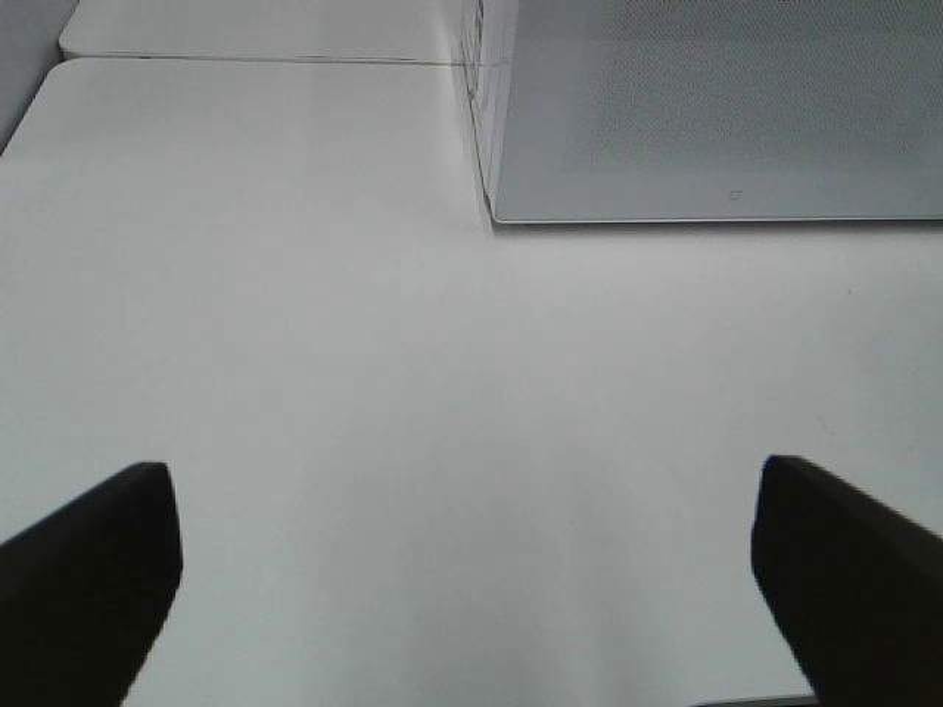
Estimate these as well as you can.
[request] How far must the end effector travel sideways and vertically to aim directly at the microwave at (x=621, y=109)?
[reply] right: 4.1 inches; up: 1.3 inches
[request] How far away from the viewer does the microwave sit?
[reply] 18.4 inches
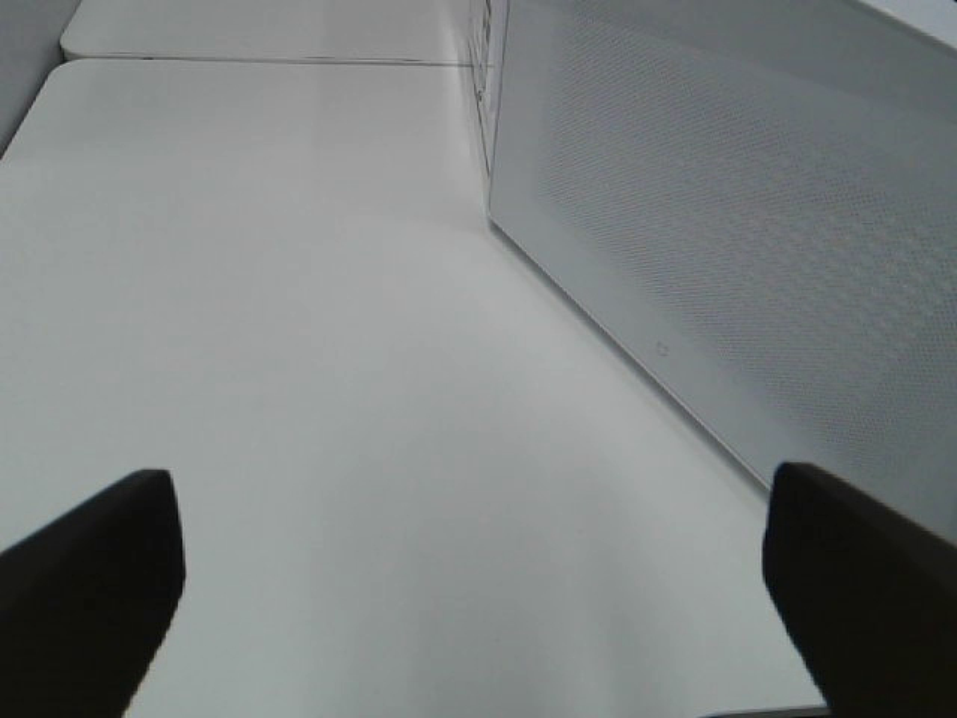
[request] How far must the end effector travel sideways and vertically to aim directly at the microwave at (x=725, y=172)?
[reply] right: 4.7 inches; up: 0.7 inches
[request] How far away from the viewer does the microwave at (x=725, y=172) sit?
[reply] 13.4 inches
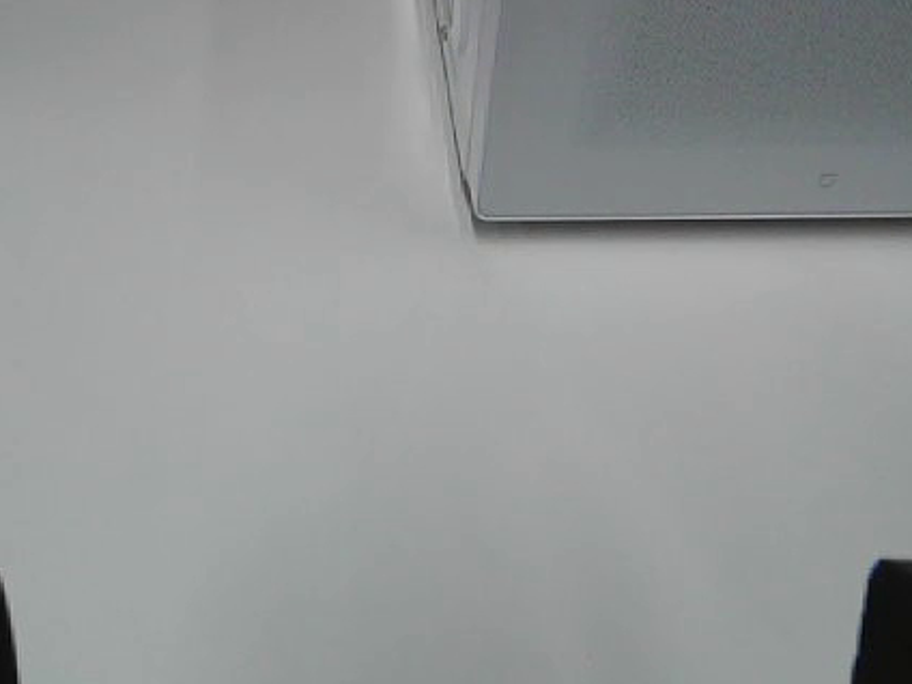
[request] How far must the end effector travel sideways and vertically to aim directly at the microwave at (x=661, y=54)?
[reply] right: 4.1 inches; up: 1.3 inches
[request] How far away from the viewer does the microwave sit?
[reply] 18.4 inches
